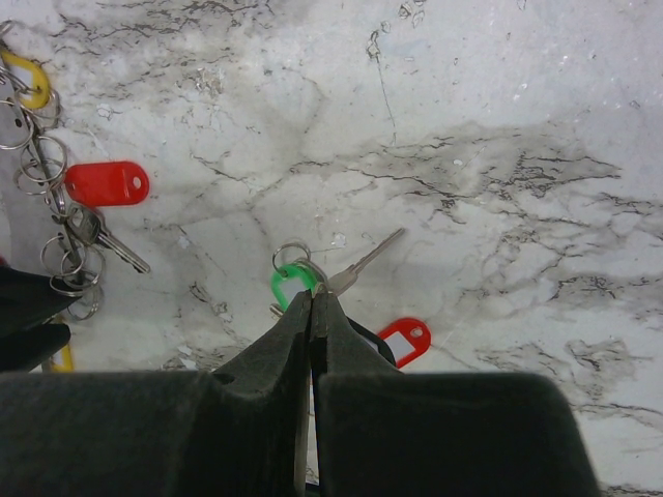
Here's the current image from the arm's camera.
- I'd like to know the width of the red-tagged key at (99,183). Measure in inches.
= 0.9
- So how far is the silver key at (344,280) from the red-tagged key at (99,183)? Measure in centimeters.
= 13.5
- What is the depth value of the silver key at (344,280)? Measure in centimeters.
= 19.6
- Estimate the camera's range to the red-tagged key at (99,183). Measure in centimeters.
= 20.8
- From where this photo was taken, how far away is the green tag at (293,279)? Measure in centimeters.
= 20.1
